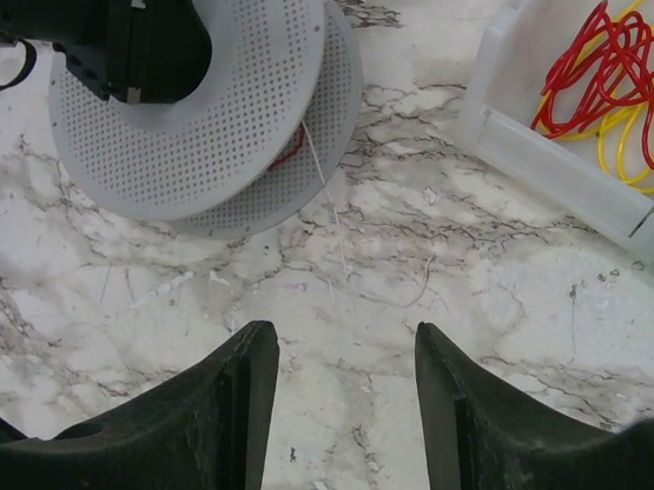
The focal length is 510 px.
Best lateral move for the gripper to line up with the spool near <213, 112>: left.
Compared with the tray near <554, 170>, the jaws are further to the left in the image.
